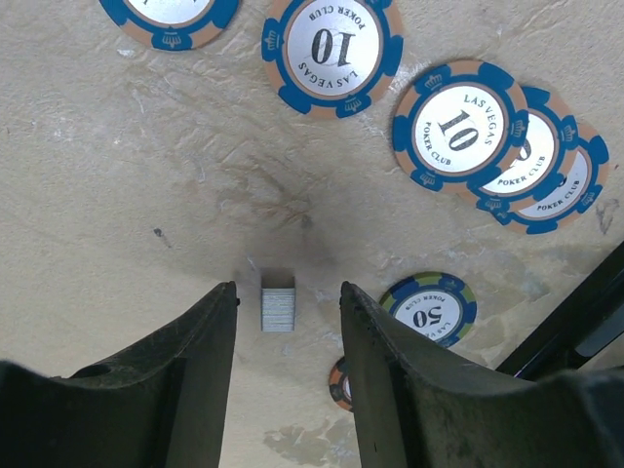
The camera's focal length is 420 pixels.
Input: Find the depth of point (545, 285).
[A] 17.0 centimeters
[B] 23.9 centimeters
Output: [A] 17.0 centimeters
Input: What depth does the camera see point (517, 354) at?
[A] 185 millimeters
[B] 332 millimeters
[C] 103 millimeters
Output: [A] 185 millimeters
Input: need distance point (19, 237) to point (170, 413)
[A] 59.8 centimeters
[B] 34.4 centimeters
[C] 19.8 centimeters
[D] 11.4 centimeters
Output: [D] 11.4 centimeters
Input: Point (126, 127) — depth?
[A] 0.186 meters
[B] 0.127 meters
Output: [B] 0.127 meters
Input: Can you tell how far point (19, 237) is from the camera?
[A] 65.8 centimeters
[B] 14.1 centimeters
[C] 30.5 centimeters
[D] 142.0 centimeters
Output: [B] 14.1 centimeters
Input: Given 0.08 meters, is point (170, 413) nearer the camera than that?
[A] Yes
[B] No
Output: [A] Yes
